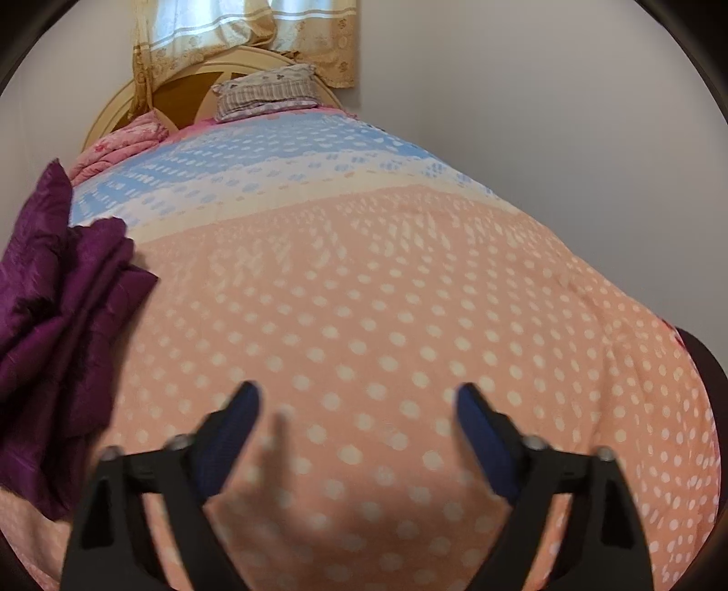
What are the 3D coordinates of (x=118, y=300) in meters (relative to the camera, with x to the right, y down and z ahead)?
(-0.195, -0.008, 0.169)

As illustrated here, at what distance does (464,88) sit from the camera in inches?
42.43

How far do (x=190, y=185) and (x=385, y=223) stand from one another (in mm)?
384

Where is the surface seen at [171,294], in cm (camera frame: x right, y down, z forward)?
(-16.3, -1.4, 20.8)

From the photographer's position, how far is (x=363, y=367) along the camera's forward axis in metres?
0.156

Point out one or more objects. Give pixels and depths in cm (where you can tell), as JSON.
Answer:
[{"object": "striped pillow", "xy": [269, 93], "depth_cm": 107.6}, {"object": "wooden headboard", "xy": [182, 91]}, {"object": "pink quilt", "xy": [123, 141]}, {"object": "purple garment", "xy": [64, 328]}, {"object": "bed cover", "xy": [387, 282], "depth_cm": 20.9}]

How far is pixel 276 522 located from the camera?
0.099 m

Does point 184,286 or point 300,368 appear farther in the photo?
point 184,286

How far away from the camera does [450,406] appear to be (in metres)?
0.139

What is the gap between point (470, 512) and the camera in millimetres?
101

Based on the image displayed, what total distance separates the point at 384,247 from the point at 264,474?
0.201 metres

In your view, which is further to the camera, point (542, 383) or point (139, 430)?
point (542, 383)

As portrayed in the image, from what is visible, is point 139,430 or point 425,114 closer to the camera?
point 139,430

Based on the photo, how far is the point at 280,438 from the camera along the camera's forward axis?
0.127 meters

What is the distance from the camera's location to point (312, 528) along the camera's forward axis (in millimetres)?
99

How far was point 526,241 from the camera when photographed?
0.280m

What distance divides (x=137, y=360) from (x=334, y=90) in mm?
1832

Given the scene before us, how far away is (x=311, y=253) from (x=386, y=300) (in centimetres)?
8.4
